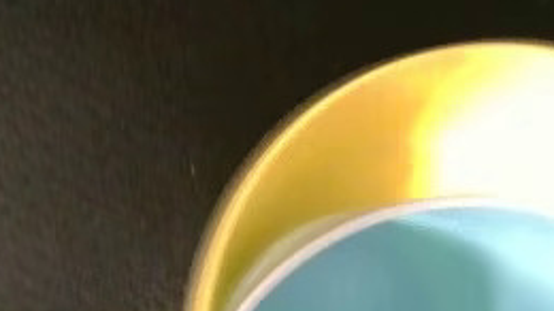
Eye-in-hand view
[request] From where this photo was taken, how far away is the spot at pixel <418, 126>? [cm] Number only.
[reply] 14.3
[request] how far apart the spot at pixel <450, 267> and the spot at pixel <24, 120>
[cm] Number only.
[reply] 10.7
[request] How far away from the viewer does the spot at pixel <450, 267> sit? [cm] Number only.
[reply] 14.4
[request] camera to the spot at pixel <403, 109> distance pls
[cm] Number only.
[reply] 14.2
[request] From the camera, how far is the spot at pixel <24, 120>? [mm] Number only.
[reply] 171
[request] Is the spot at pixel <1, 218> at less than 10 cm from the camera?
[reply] No.
